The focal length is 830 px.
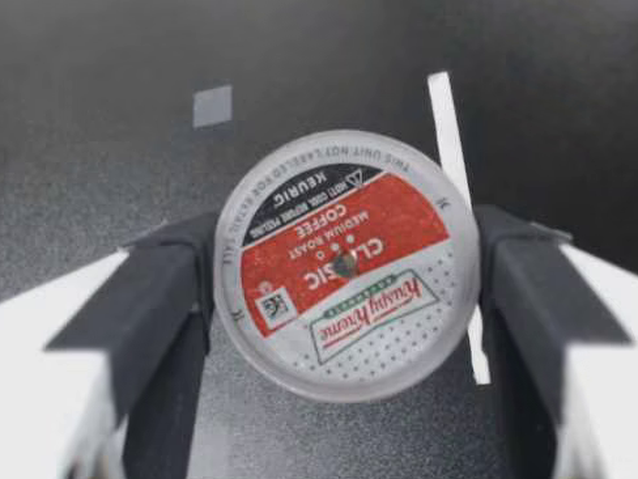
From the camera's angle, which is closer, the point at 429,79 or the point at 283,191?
the point at 283,191

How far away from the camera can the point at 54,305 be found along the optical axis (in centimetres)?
8.3

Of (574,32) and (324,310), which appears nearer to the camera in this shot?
(324,310)

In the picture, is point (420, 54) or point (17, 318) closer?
point (17, 318)

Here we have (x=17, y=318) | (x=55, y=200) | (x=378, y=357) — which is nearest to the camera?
(x=17, y=318)

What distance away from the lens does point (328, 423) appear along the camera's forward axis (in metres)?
0.30

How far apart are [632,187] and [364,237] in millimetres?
229

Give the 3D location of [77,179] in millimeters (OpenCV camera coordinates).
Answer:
(-114, -28, 395)

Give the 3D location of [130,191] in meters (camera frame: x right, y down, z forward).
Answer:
(-0.086, -0.022, 0.383)

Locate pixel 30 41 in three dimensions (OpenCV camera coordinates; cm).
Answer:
(-15.8, -10.9, 45.8)

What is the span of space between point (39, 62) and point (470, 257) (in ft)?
1.26

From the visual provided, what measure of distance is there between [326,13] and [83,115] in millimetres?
131

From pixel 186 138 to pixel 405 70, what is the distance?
0.349ft

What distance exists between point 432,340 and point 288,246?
0.02 metres

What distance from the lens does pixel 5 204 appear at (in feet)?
1.31

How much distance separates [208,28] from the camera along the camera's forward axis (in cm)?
42.5

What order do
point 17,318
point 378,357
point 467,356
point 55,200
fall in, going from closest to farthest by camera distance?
point 17,318 → point 378,357 → point 467,356 → point 55,200

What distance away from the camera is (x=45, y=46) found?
17.81 inches

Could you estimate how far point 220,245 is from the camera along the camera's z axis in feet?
0.40

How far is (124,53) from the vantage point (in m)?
0.43

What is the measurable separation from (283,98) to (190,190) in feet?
0.20

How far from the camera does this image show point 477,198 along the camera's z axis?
1.086ft

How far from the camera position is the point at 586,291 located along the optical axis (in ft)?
0.28
